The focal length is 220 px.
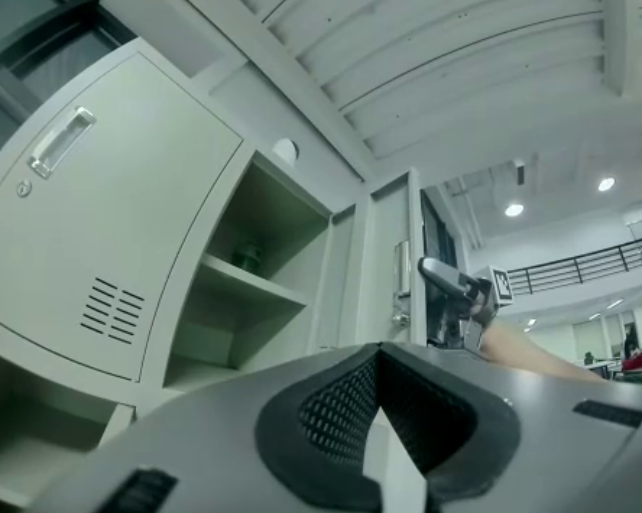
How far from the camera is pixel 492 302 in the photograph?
249 millimetres

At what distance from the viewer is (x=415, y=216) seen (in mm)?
319

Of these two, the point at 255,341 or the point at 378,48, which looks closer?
the point at 255,341

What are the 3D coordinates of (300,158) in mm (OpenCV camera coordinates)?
(-134, -557, 1196)

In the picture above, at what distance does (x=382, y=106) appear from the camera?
1.214 metres

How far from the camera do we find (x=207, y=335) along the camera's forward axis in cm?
67.0

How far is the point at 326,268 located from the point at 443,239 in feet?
17.282

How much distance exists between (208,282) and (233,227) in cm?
25.4

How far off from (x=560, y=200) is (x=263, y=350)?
702.4 centimetres

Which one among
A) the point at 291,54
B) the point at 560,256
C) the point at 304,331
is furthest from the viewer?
the point at 560,256

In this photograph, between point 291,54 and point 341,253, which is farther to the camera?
point 291,54

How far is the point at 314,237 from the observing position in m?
0.611

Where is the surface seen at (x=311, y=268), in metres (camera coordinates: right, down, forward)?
(-0.024, 0.030, 0.567)

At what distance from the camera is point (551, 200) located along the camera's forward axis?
3546mm

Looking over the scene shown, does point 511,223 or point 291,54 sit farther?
point 511,223

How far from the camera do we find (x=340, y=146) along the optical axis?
137.8 cm

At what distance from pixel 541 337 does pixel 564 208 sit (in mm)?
3786

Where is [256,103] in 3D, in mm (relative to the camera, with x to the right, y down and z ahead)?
(-371, -787, 1009)

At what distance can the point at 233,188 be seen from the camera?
0.377m

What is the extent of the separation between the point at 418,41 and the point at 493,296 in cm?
136.4

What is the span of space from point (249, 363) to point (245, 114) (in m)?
1.057

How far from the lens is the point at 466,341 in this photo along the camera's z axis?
25.2 centimetres

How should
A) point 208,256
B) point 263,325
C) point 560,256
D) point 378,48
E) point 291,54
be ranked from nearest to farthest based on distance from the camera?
point 208,256, point 263,325, point 378,48, point 291,54, point 560,256
